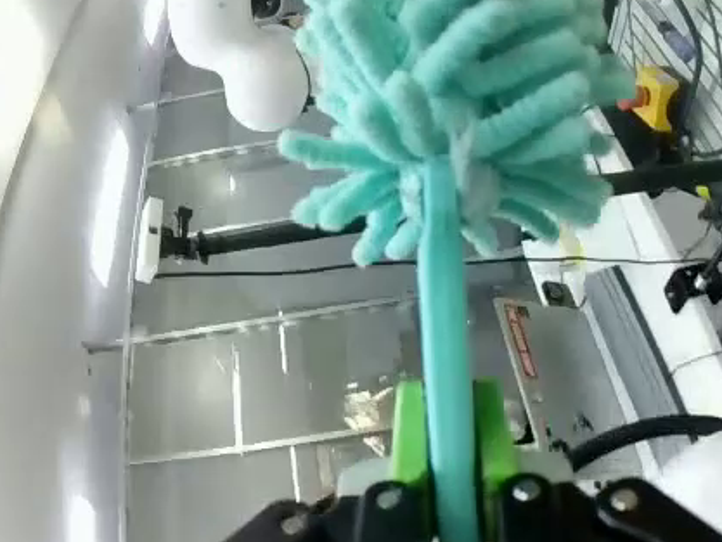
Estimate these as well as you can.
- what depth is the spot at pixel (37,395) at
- 2.25 m
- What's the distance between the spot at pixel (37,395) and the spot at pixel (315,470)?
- 1.23 m
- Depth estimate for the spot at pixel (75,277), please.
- 2.76 m
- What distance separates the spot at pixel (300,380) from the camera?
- 2.85 m
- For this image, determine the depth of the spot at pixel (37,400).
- 2.24 m
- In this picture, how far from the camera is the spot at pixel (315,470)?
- 2.63 m
